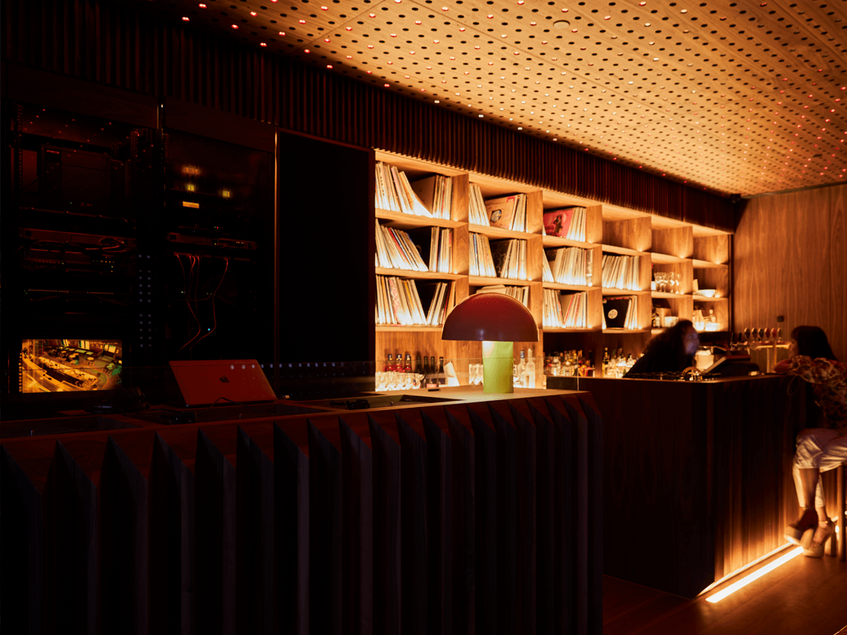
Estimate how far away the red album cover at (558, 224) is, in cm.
505.5
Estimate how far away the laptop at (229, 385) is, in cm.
182.8
